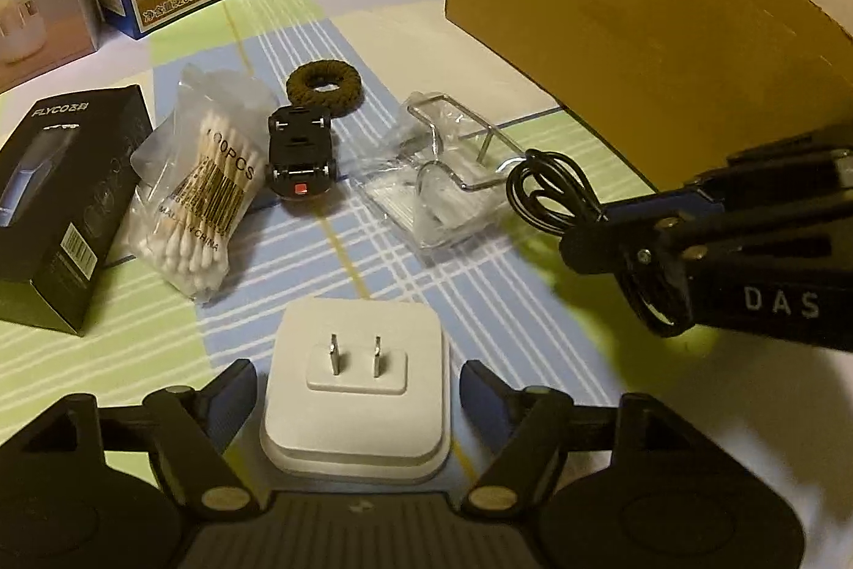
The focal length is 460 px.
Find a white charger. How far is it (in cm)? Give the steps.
Location: (357, 404)
Endpoints: (267, 385), (449, 394)
Apparent size = √((449 − 267)² + (394 − 385)²) = 182 px
Actual size ≈ 5.6 cm
Depth = focal length × actual size / apparent size = 460 × 5.6 / 182 = 14.2 cm
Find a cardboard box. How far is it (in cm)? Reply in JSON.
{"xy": [24, 252], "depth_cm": 15.2}
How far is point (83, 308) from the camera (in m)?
0.181
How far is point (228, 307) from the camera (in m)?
0.189
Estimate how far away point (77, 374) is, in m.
0.169
